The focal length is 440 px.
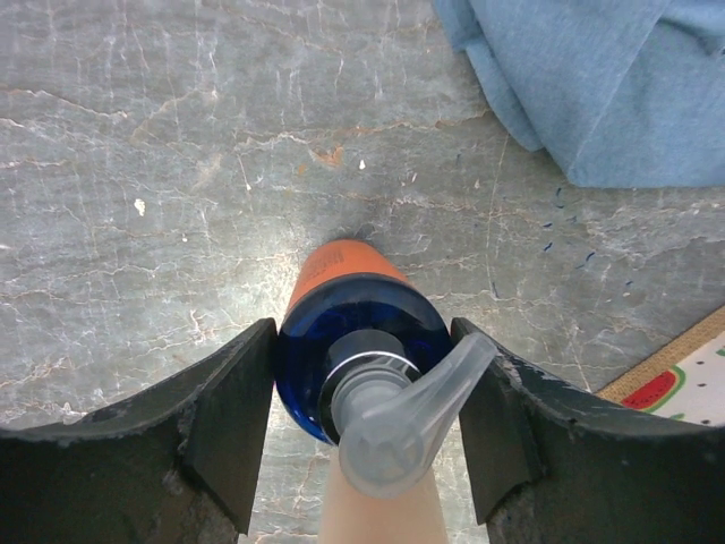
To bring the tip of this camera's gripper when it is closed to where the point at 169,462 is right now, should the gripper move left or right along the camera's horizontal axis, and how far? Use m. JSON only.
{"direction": "left", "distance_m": 0.029}

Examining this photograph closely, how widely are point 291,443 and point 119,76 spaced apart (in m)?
0.26

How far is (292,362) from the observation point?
13.3cm

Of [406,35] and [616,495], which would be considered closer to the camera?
[616,495]

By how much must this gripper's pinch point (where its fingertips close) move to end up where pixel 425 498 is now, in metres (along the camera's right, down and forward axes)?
(0.029, 0.088, 0.058)

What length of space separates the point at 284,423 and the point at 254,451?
189mm

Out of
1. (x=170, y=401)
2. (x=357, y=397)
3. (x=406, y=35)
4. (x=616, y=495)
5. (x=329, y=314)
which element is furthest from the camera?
(x=406, y=35)

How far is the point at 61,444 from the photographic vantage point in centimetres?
4.6

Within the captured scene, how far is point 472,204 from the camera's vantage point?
10.93 inches

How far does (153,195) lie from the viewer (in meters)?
0.28

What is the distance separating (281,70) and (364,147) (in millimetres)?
68

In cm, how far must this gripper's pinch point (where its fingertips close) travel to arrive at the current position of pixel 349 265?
2.6

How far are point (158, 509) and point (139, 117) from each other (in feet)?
0.88

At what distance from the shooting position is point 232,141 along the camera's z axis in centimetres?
27.4

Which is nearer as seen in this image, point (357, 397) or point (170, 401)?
point (170, 401)

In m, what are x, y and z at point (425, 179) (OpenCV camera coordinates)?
(0.035, -0.057, 0.276)

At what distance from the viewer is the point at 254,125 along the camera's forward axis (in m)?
0.27

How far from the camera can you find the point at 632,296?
28.4cm

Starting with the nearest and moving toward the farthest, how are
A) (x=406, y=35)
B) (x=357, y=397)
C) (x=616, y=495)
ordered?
(x=616, y=495)
(x=357, y=397)
(x=406, y=35)

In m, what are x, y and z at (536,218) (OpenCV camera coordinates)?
(0.105, -0.033, 0.278)

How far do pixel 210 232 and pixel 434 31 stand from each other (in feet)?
0.61

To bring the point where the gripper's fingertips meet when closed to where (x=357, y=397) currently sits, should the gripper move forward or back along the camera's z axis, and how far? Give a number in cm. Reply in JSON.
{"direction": "back", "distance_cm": 4.3}

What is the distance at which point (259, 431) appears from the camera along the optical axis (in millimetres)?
124

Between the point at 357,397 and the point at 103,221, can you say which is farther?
the point at 103,221

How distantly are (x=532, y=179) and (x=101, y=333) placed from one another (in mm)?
298

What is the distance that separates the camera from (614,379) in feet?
0.96

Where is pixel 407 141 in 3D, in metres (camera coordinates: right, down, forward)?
(0.023, -0.080, 0.273)
